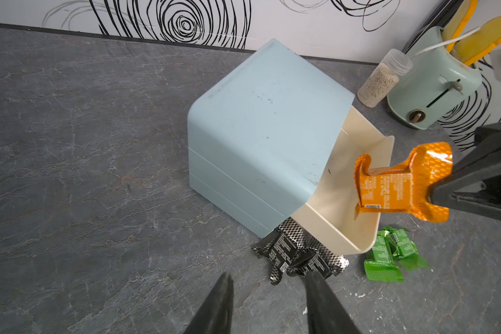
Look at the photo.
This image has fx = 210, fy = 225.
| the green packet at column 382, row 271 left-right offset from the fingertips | Right 18.5 cm |
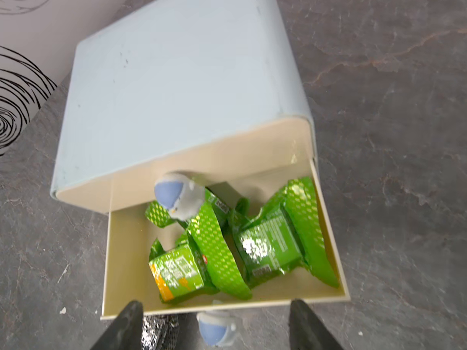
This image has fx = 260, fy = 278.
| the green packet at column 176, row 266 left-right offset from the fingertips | Left 3.1 cm |
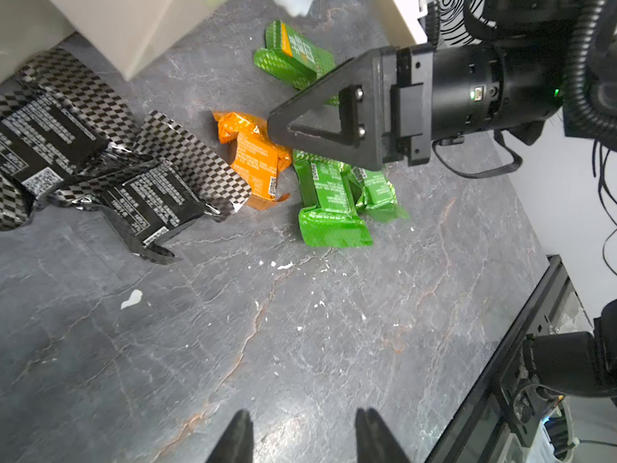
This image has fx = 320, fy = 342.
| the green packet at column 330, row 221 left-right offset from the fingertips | Right 2.0 cm |
